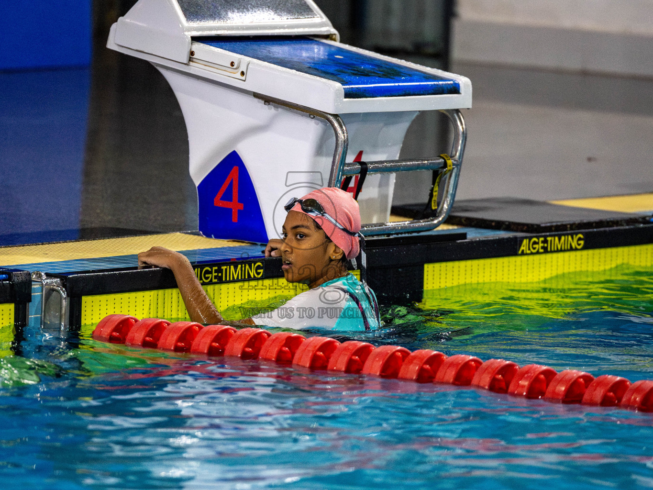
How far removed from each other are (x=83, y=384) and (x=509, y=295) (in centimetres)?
445

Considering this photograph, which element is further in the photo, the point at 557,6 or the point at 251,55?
the point at 557,6

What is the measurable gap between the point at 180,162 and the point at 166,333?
9269mm

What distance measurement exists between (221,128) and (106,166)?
20.0ft

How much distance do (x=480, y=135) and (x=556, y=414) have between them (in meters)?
15.6

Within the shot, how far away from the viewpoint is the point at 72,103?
24.1 meters

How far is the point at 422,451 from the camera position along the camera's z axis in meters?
7.10

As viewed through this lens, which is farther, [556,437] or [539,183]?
[539,183]

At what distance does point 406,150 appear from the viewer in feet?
67.6

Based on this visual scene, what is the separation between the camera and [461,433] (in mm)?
7433

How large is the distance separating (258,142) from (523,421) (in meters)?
4.07

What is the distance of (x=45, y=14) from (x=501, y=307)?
709 inches

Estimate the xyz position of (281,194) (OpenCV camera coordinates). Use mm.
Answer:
(-230, -258, 11350)

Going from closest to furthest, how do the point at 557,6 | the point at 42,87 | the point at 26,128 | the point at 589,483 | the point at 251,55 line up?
the point at 589,483 < the point at 251,55 < the point at 26,128 < the point at 42,87 < the point at 557,6

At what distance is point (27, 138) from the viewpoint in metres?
19.5

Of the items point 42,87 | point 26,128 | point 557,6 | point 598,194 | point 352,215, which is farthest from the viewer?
point 557,6

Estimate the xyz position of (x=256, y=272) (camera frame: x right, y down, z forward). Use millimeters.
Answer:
(-351, 140, 11068)

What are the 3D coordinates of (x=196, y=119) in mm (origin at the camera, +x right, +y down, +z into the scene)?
(-698, -674, 11949)

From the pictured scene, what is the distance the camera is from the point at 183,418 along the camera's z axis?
7.55 m

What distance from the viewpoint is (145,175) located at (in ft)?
56.5

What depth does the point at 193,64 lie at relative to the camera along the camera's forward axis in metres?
11.3

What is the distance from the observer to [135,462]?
6782mm

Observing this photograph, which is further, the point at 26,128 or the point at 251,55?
the point at 26,128
